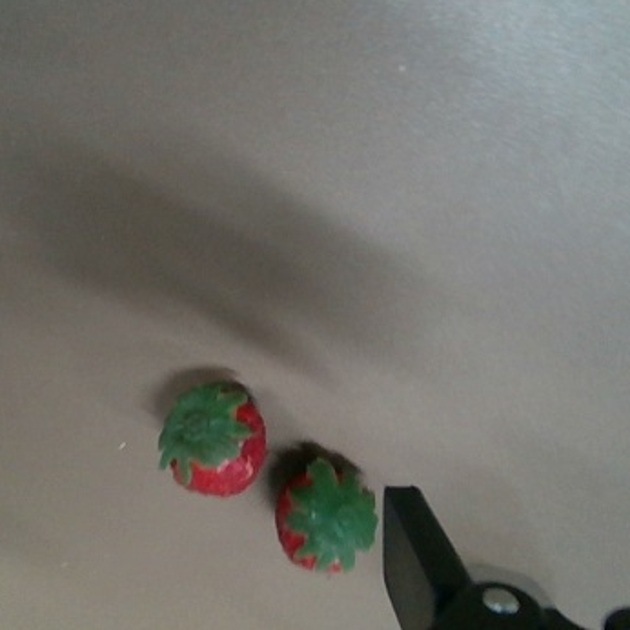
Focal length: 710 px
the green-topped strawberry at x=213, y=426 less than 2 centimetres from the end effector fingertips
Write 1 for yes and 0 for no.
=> 0
